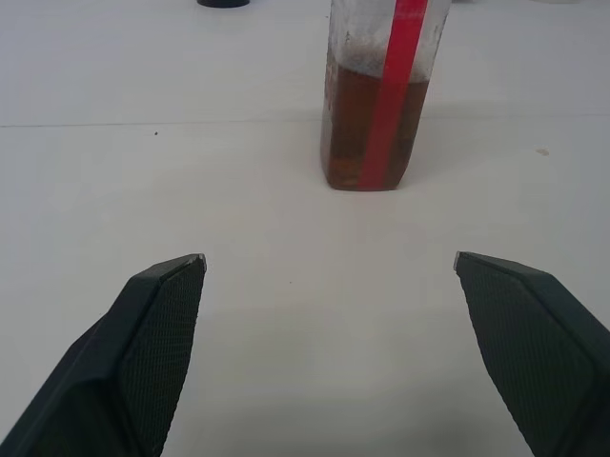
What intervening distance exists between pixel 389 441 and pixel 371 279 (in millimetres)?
66

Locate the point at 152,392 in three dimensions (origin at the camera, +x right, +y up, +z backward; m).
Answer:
(-0.027, -0.029, -0.067)

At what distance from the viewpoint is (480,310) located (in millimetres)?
90

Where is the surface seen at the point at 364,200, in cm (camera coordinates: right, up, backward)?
(3.1, 1.6, -19.4)

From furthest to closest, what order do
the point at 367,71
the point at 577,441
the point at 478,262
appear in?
the point at 367,71
the point at 478,262
the point at 577,441

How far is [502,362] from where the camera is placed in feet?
0.260

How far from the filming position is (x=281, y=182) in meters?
0.201

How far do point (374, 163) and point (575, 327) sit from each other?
0.132m

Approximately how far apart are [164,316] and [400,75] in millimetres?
135

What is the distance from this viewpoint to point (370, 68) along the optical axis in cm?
15.4

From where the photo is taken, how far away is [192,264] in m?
0.092

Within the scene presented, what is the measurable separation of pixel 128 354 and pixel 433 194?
173 millimetres

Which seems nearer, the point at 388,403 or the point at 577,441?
the point at 577,441

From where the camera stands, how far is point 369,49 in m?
0.149

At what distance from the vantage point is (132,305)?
0.227ft

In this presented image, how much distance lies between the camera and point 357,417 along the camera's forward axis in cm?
10.5

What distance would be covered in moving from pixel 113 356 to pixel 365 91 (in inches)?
5.54

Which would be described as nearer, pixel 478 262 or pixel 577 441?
pixel 577 441

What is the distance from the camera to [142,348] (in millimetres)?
64

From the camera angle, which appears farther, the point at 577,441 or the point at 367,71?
the point at 367,71

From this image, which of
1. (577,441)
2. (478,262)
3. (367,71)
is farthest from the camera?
(367,71)

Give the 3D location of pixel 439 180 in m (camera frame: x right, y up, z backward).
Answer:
(0.075, 0.029, -0.207)

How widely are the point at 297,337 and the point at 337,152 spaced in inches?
3.78
